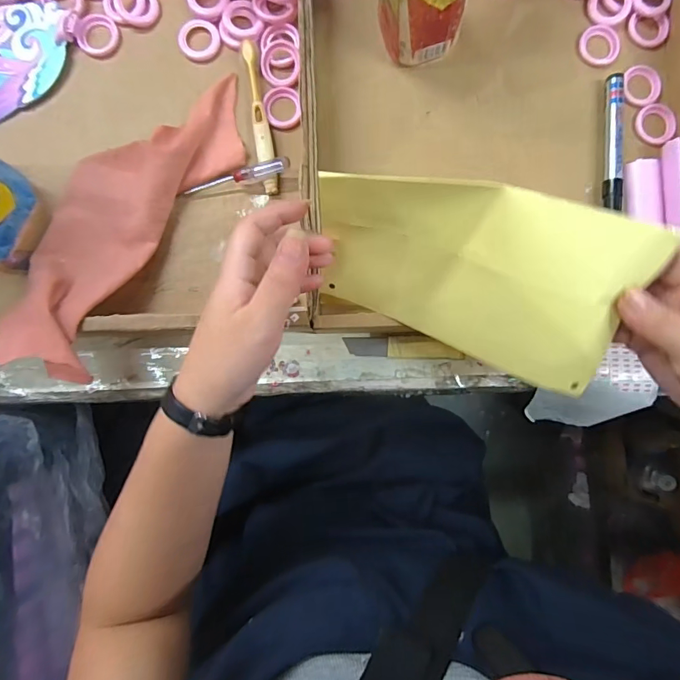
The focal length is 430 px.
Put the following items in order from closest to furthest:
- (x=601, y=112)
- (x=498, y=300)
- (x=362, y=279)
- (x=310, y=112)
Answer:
(x=498, y=300), (x=362, y=279), (x=310, y=112), (x=601, y=112)

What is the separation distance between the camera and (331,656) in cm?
23.9

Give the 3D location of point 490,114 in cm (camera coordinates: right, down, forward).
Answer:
(14.2, -21.1, 40.8)

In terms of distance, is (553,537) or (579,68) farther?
(553,537)

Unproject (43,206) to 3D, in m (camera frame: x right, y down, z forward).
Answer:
(-0.265, -0.119, 0.401)

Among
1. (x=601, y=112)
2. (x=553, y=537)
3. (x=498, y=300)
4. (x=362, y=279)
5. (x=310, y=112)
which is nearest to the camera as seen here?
(x=498, y=300)

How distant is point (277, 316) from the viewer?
0.795ft

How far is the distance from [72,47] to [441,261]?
15.69 inches

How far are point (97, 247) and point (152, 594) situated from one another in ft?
0.914

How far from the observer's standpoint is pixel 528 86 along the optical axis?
40.9 centimetres

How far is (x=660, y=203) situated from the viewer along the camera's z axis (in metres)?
0.384

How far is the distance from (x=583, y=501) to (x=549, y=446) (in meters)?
0.149

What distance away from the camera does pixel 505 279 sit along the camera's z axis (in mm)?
269

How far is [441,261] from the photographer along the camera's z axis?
0.284 meters

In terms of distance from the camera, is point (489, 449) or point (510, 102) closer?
point (510, 102)

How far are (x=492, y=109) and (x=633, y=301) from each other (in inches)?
9.65

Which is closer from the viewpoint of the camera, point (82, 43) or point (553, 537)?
point (82, 43)

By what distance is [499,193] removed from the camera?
239 millimetres

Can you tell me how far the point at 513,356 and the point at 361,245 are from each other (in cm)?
13.3

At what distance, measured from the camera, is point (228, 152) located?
0.396m

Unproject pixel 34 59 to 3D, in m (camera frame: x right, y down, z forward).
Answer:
(-0.275, -0.253, 0.409)

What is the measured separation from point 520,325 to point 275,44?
33.7 cm

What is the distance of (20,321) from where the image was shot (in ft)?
1.067
